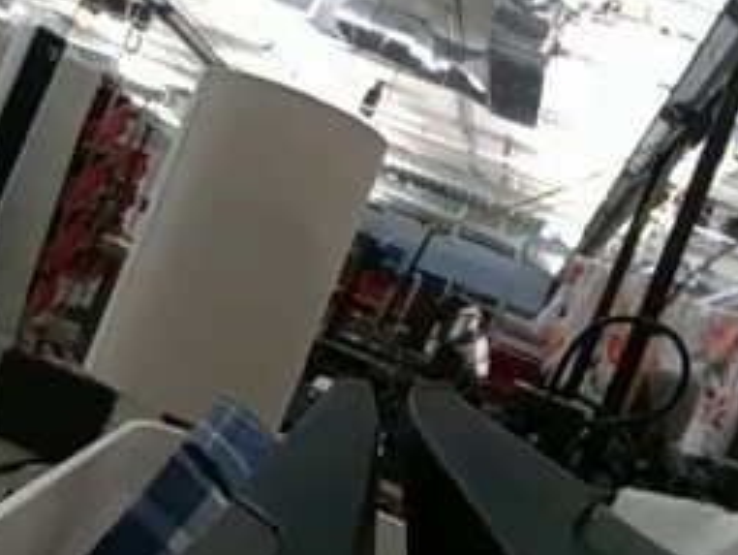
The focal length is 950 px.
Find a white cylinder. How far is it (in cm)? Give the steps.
Pixel: (277, 158)
Endpoints: (145, 219), (329, 292)
Size in pixels = sqrt((329 - 145)**2 + (292 - 219)**2) = 198 px
Physical size ~ 14.3 cm
Depth = focal length * physical size / size in pixels = 950 * 14.3 / 198 = 68.6 cm
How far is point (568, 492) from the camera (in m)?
0.08
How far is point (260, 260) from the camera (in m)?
0.66
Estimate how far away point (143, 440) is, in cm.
36.7
